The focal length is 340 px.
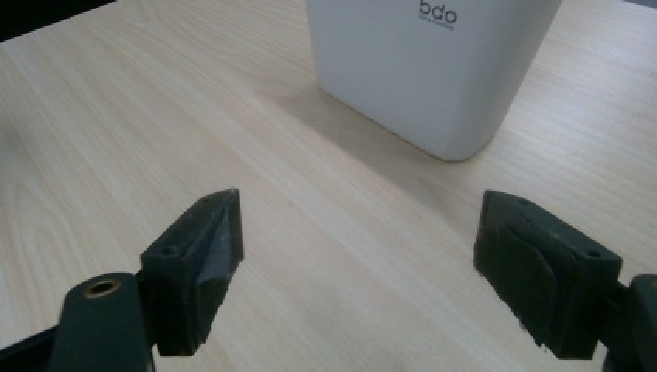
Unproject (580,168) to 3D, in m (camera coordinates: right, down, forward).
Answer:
(0.165, -0.011, 0.218)

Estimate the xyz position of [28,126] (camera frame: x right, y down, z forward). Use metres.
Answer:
(-0.244, -0.048, 0.273)

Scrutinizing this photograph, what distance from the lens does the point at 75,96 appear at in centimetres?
29.3

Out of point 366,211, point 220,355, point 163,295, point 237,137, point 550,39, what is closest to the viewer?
point 163,295

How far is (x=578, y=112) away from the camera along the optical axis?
0.822 ft

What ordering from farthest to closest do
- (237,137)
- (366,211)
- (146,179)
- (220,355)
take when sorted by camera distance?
(237,137) > (146,179) > (366,211) > (220,355)

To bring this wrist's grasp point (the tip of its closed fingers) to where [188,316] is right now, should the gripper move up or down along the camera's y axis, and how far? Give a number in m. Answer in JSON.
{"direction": "down", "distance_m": 0.019}

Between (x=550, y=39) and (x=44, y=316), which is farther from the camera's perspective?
(x=550, y=39)

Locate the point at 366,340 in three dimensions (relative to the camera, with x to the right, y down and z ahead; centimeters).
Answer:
(1.9, 7.5, 16.2)

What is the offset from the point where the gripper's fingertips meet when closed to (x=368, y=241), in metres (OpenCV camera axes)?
(0.014, 0.025, 0.082)

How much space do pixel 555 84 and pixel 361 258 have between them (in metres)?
0.223

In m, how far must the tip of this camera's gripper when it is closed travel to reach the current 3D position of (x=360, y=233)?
0.088

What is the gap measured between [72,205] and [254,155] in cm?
12.4

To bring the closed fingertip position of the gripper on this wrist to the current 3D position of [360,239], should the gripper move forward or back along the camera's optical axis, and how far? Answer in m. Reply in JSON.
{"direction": "forward", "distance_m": 0.083}

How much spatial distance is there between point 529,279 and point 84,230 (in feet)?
0.780

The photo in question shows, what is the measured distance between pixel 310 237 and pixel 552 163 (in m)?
0.167

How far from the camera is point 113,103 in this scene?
0.935 ft

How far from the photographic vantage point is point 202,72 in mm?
306

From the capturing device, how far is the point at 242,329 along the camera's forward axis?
16.8 centimetres

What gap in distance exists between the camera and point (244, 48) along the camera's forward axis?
327 millimetres

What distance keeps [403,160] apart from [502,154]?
68 mm

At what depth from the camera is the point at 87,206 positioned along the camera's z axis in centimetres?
21.9

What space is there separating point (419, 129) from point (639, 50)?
0.243m

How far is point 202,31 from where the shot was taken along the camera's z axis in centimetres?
35.3

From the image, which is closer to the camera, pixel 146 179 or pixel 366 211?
pixel 366 211

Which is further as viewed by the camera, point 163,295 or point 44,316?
point 44,316

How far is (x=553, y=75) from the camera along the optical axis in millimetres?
279
